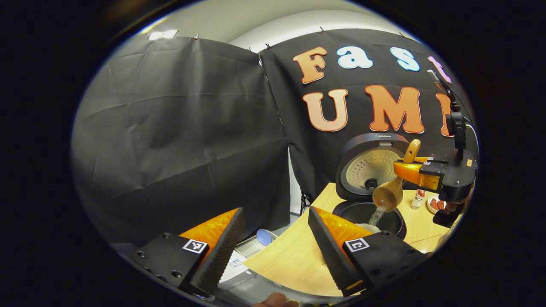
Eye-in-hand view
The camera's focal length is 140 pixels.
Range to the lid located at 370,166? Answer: 29.8 centimeters.
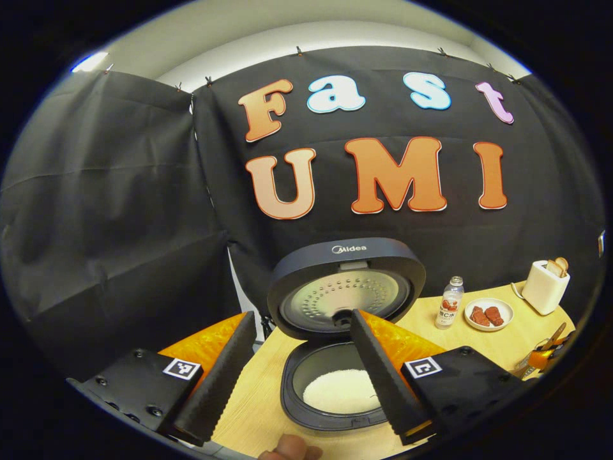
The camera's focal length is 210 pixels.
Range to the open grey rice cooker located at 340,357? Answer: 35.3 centimeters.
